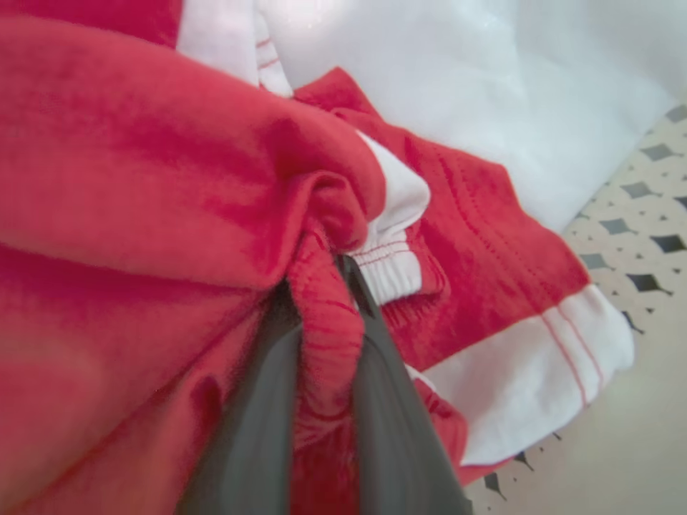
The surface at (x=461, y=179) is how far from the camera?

11.5 cm

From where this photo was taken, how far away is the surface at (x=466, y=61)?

11.8 cm

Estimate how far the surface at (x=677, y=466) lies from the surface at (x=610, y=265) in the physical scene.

5.7 cm

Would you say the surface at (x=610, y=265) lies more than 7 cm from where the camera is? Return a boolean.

True

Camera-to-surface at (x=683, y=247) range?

10.1 cm

